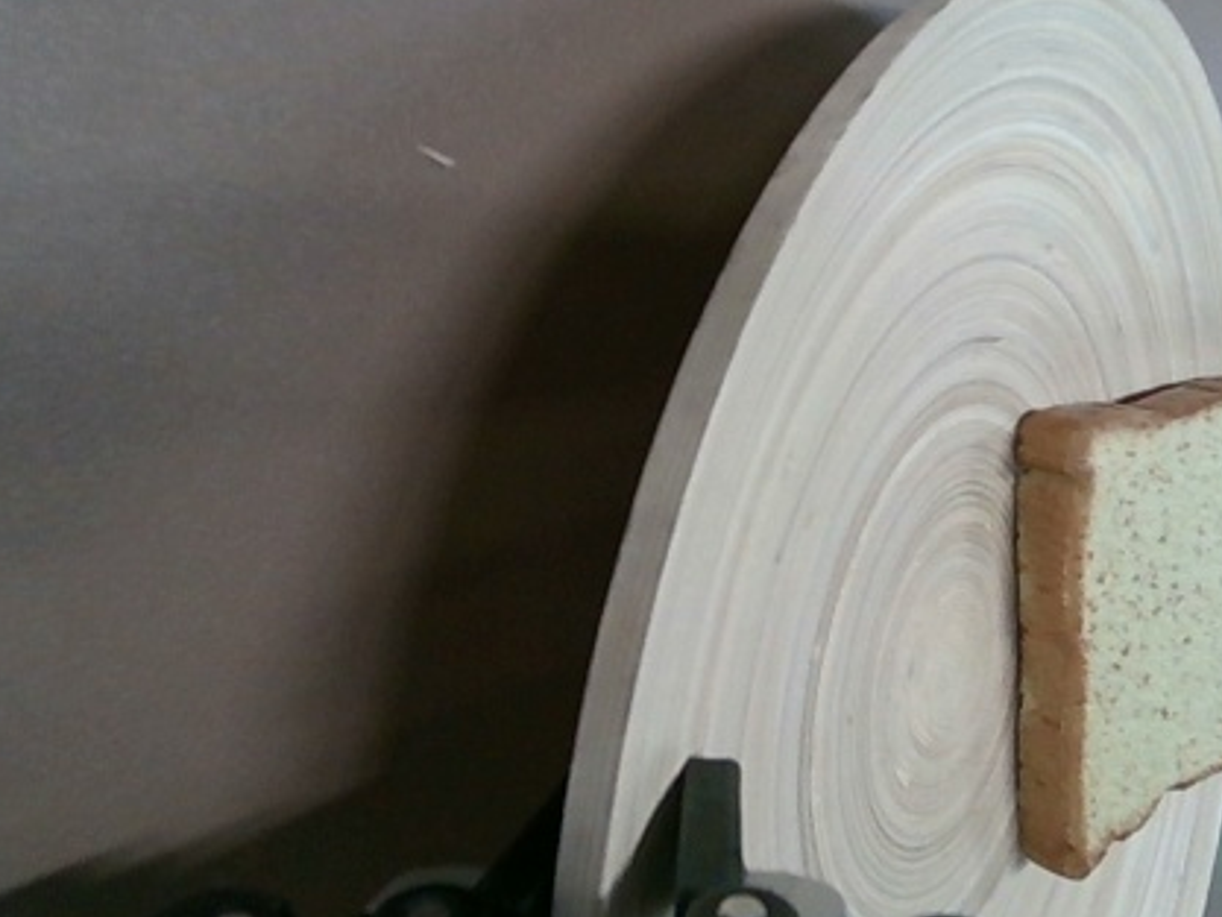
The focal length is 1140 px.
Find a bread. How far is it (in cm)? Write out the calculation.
Position in the image: (1188, 602)
Opposite edges: (1182, 382), (1182, 789)
Size in the image = 789 - 382 = 407 px
Real size ≈ 11.0 cm
Depth = focal length · real size / size in the image = 1140 · 11.0 / 407 = 30.8 cm
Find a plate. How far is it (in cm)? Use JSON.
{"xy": [942, 355], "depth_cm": 22.5}
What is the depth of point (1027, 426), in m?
0.264
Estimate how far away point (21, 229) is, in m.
0.112
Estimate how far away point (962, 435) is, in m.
0.244
